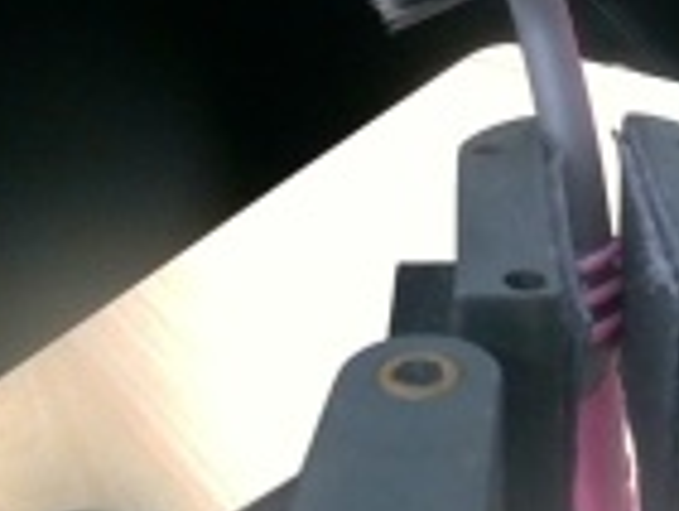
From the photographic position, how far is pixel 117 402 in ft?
1.641

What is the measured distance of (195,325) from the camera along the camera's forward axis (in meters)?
0.527

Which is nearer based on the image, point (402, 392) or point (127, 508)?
point (402, 392)

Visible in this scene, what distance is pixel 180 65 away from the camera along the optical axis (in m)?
1.262

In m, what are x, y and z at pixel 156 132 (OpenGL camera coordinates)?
(-0.212, 0.149, -1.277)

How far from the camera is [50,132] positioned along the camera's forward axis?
3.997ft

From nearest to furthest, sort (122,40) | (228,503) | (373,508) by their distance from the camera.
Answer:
(373,508) < (228,503) < (122,40)

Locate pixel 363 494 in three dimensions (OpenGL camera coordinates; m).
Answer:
(0.002, -0.013, -0.061)

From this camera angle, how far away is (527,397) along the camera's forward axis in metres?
0.078

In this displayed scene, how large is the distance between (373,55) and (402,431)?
1.339 meters

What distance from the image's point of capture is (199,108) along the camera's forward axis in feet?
4.238

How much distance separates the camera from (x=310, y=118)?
1.364 m

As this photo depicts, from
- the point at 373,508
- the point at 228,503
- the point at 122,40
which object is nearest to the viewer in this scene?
the point at 373,508

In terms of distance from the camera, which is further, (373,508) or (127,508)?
(127,508)

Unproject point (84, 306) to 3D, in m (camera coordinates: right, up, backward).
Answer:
(-0.297, -0.056, -1.313)

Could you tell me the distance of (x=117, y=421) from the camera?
0.490 meters

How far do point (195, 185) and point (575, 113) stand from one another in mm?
1245

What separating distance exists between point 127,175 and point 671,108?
87.1 centimetres

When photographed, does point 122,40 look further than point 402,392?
Yes

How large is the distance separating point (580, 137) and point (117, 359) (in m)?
0.455

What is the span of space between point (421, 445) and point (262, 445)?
382mm

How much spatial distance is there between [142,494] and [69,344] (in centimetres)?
13.2

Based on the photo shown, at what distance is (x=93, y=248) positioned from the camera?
4.224 ft
